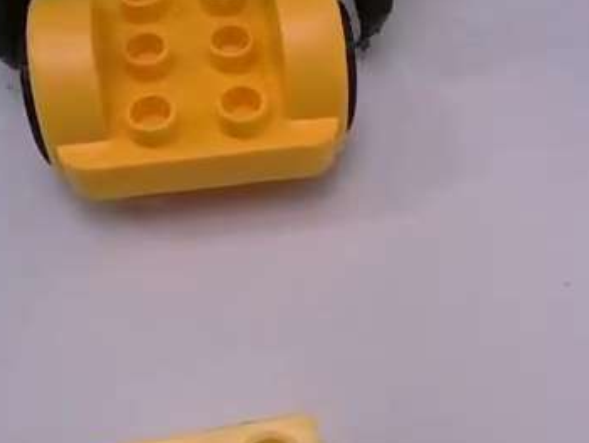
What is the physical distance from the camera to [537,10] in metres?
0.171

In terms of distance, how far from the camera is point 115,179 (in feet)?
0.387

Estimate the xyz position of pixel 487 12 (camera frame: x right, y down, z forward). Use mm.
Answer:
(47, -51, 170)

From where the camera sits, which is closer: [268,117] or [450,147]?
[268,117]

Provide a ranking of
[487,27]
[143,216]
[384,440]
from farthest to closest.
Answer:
[487,27]
[143,216]
[384,440]

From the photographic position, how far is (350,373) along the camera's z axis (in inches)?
4.59

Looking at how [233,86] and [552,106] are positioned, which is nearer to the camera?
[233,86]

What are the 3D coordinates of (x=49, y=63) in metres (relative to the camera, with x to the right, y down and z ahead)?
(-0.042, -0.027, 0.114)

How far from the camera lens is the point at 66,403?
4.40 inches

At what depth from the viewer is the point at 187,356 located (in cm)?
11.7

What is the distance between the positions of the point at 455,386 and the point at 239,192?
57 mm

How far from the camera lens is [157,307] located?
0.402ft

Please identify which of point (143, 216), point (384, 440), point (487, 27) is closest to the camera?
point (384, 440)

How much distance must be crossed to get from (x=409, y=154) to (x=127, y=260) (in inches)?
2.50

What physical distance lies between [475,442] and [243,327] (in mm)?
46

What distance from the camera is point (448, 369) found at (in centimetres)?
11.8

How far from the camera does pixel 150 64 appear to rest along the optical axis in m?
0.122

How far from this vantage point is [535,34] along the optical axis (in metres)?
0.166

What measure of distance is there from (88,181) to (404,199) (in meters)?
0.063

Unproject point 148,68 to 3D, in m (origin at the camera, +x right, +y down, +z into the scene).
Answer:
(-0.026, -0.027, 0.123)

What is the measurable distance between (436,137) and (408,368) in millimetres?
55

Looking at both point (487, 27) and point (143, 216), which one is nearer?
point (143, 216)

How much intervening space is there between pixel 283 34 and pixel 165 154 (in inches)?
1.15
